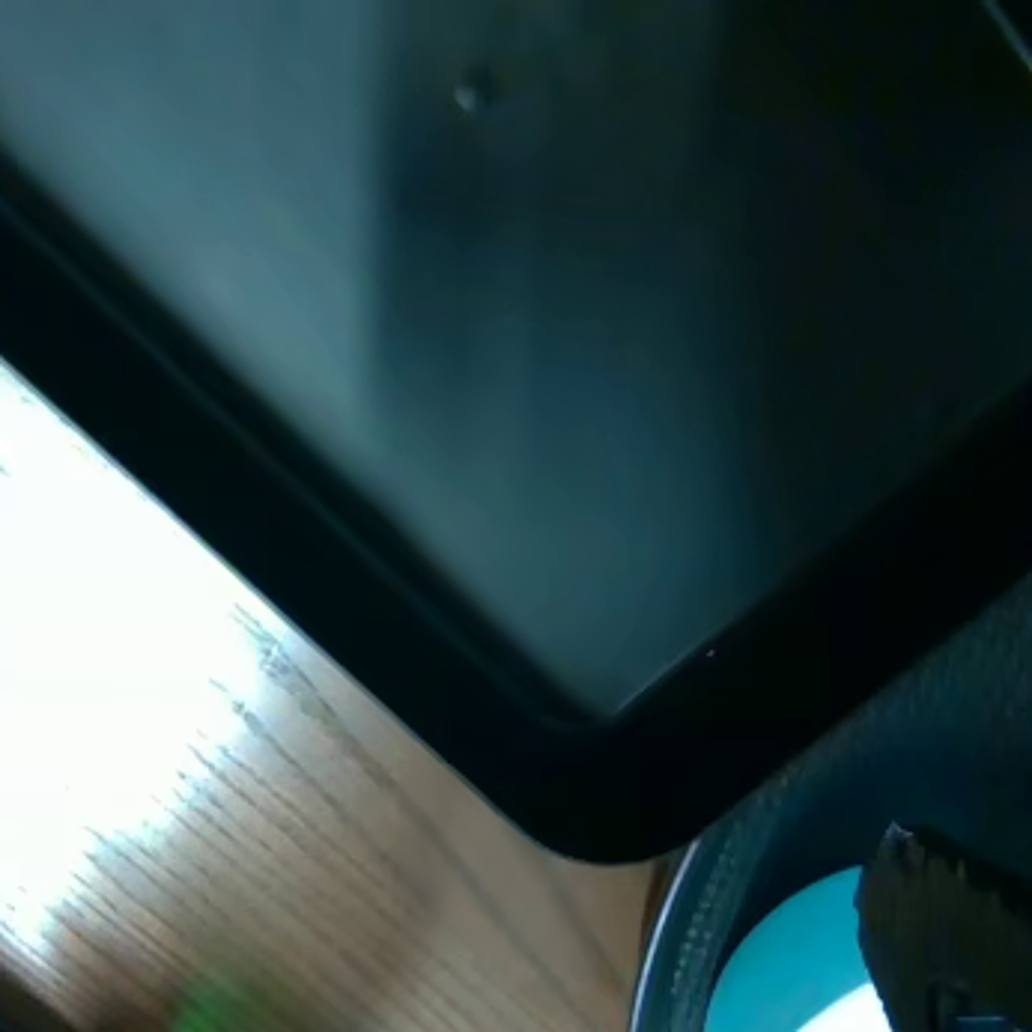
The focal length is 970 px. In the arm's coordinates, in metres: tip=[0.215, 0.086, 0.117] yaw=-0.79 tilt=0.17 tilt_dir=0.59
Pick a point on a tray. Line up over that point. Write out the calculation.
Tray: pixel (490, 332)
Going straight down, the gripper lands at: (383, 526)
Offset right in the image: about 0.022 m
Offset up in the image: about 0.043 m
Image right, in the arm's axes = (cos(yaw), sin(yaw)) = (cos(-0.79), sin(-0.79)) = (0.704, -0.710)
Image up, in the arm's axes = (-sin(yaw), cos(yaw)) = (0.710, 0.704)
Move = offset right * image right + offset up * image up = 0.022 * (0.704, -0.710) + 0.043 * (0.710, 0.704) = (0.046, 0.015) m
New position = tip + move = (0.215, 0.086) + (0.046, 0.015) = (0.261, 0.101) m
Length of the move = sqrt(0.046^2 + 0.015^2) = 0.048 m
Lined up to begin with (within 0.02 m)? 0.048 >= 0.02, so no
